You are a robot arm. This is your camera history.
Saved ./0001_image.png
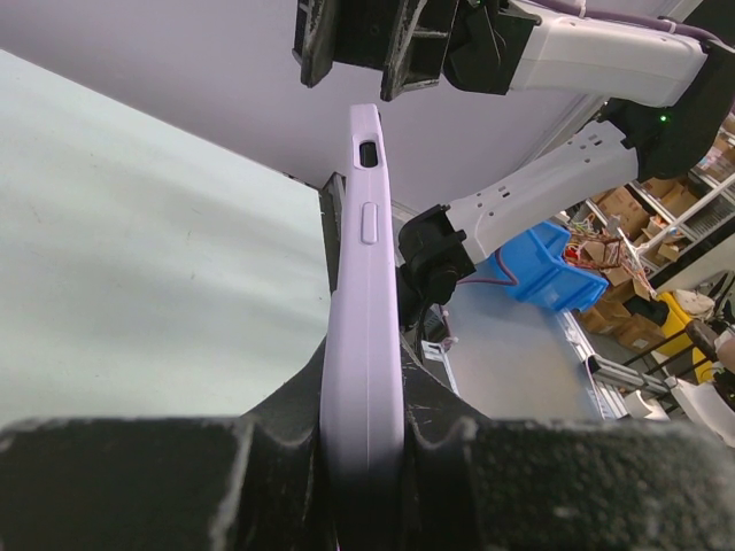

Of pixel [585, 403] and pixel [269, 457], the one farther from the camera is pixel [585, 403].
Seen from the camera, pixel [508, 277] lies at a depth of 86.1 cm.
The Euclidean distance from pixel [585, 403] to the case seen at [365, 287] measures 78.4 cm.
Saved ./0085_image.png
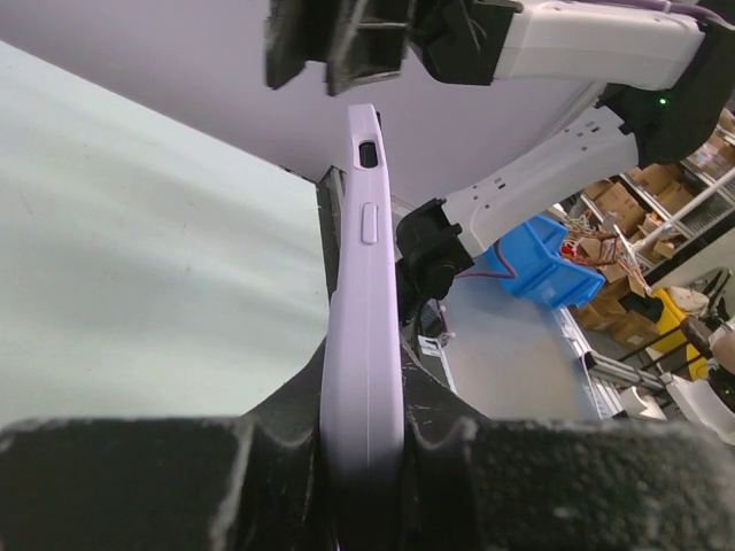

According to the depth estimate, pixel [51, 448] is 3.4 cm from the camera.
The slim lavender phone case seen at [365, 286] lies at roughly 8.7 cm from the camera.
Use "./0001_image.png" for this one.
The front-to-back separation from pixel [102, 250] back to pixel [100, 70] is 21.2 cm.
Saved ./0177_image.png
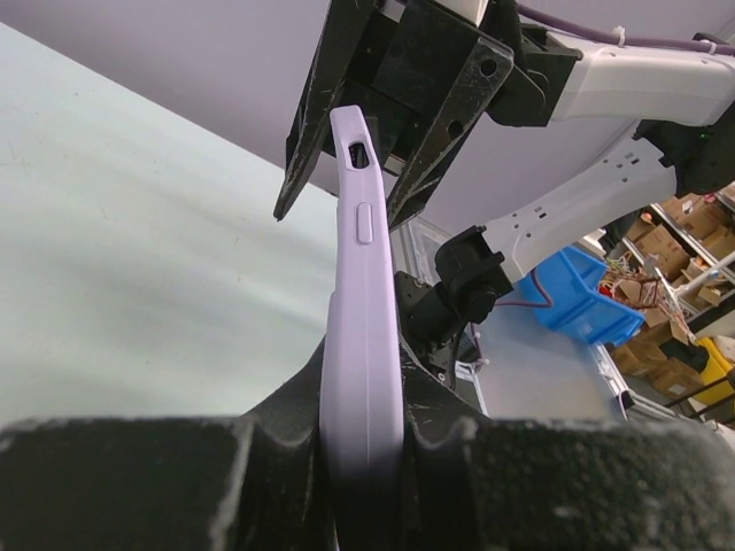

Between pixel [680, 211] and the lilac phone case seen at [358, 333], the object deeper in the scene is pixel [680, 211].
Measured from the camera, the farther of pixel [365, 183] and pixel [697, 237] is pixel [697, 237].
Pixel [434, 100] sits 24.6 cm from the camera.
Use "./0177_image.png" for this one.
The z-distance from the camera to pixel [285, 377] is 41.7 cm.
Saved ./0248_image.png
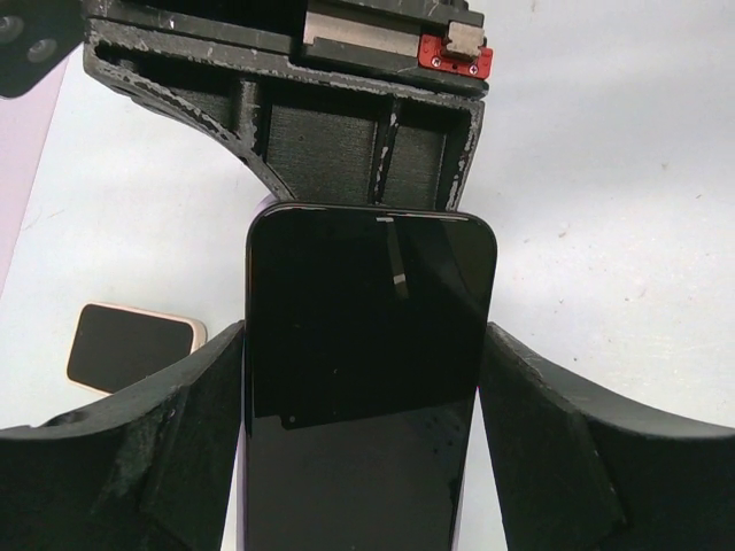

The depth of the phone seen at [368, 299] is 13.2 cm.
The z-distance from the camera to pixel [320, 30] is 11.1 cm.
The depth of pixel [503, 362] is 11.6 cm.
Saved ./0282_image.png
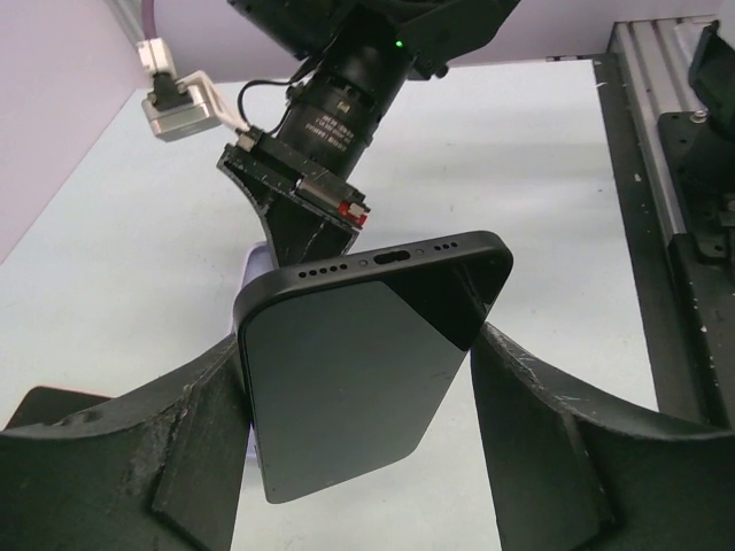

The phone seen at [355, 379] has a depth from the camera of 13.6 cm.
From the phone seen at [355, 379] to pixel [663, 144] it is 48.8 cm.
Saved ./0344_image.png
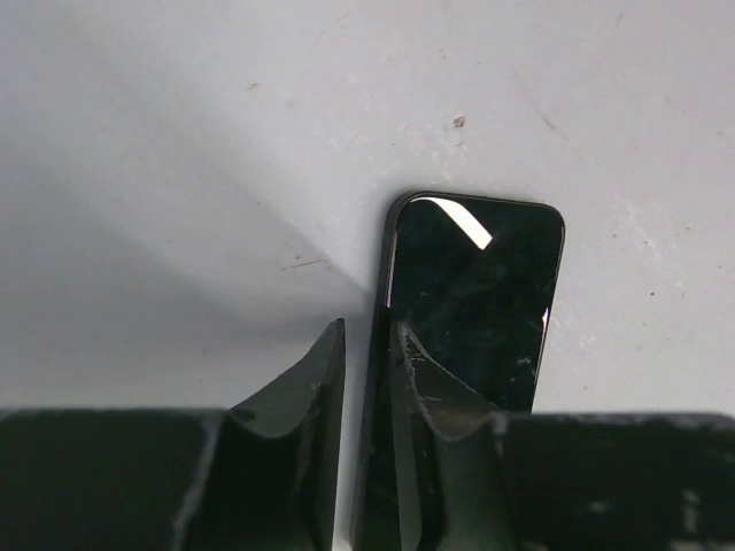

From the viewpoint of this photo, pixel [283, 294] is 14.3 cm away.
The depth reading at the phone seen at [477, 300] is 16.1 cm.
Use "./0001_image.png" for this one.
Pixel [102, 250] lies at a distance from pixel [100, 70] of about 36.4 cm.
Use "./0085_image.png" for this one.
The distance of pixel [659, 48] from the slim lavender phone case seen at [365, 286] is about 41.9 cm.
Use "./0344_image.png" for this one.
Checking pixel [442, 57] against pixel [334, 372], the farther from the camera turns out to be pixel [442, 57].
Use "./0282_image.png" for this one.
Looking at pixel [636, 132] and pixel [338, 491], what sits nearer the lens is pixel [338, 491].
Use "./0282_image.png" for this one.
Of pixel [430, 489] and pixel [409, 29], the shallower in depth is pixel [409, 29].
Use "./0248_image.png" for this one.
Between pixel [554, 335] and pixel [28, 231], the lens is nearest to pixel [554, 335].
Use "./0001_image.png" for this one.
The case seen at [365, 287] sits 8.5 cm from the camera.
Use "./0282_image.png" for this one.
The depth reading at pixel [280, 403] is 13.3 cm.
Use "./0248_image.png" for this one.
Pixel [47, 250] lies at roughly 46.4 cm from the camera.
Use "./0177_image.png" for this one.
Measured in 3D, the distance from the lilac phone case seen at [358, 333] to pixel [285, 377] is 35.8 cm.
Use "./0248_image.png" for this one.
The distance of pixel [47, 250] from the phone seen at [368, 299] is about 47.5 cm.
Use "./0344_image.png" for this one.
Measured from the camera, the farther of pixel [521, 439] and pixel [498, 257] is pixel [498, 257].
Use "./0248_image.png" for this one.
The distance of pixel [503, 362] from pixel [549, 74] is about 24.4 cm.
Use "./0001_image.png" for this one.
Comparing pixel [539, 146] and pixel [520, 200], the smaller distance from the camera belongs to pixel [520, 200].
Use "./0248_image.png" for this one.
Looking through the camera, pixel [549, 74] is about 28.7 cm away.
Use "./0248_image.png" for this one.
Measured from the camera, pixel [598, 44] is 27.9 cm away.
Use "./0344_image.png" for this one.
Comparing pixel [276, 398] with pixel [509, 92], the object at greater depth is pixel [509, 92].
